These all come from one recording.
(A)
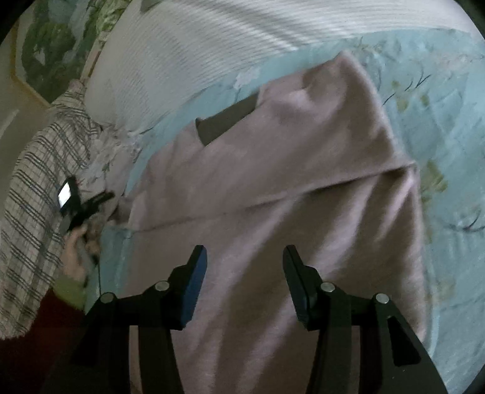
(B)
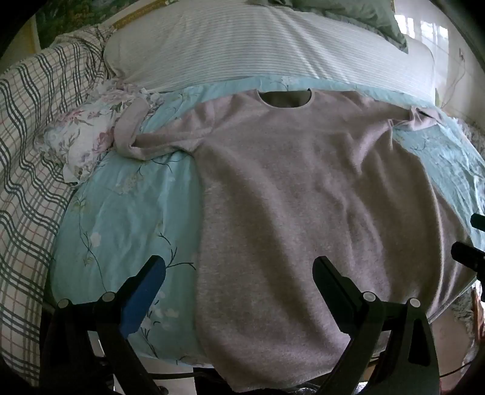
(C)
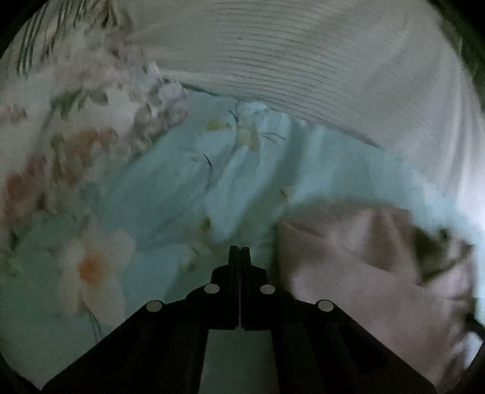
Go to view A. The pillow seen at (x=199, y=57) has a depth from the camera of 34.4 centimeters.
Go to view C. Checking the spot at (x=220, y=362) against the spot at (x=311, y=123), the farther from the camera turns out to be the spot at (x=311, y=123).
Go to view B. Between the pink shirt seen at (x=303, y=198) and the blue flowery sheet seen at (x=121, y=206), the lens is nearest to the pink shirt.
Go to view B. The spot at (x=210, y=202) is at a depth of 25.8 centimeters.
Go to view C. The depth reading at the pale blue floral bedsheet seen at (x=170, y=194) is 14.9 centimeters.
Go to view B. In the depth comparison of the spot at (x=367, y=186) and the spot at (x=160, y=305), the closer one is the spot at (x=160, y=305).
